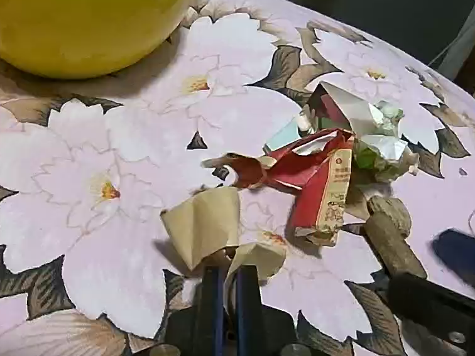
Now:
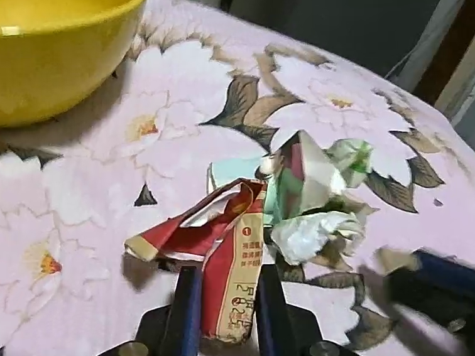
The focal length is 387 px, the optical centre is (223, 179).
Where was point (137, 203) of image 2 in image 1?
[190, 146]
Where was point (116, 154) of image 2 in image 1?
[171, 106]
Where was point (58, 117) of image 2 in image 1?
[117, 73]
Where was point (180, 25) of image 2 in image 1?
[228, 0]
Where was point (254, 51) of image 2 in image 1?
[297, 25]
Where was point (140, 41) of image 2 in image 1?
[193, 12]
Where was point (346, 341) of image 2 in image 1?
[370, 282]
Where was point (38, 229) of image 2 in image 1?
[99, 163]
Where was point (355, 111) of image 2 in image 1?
[388, 83]
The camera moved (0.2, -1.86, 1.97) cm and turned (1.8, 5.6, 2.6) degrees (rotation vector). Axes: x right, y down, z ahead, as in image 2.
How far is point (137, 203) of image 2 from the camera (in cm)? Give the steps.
In image 1: (190, 146)
Lens distortion: small
With the camera's turn undone = (190, 146) rotated by (-1.8, -5.6, -2.6) degrees = (150, 160)
Parallax in y = 160 - 203 = -43 px
Pixels from centre = 160 - 179 = -19 px
Depth = (focal length · move down - pixels from centre · move ahead) / parallax = (387 · (-1.86) - (-19) · 1.97) / (-43) = (-719.82 - (-37.43)) / (-43) = -682.39 / (-43) = 15.9 cm
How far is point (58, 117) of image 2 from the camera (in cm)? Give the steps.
In image 1: (117, 73)
Lens distortion: too large to triangulate
Depth ≈ 17.7 cm
